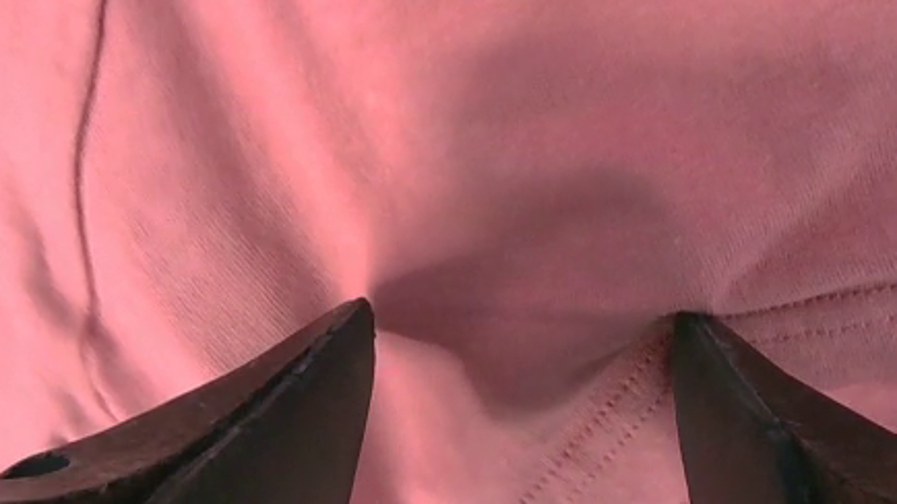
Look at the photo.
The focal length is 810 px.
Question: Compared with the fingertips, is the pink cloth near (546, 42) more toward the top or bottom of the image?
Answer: Top

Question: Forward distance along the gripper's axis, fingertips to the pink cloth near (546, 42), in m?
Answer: 0.017 m

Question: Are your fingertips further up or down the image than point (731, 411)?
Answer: Up

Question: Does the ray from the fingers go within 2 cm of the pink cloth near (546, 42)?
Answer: No

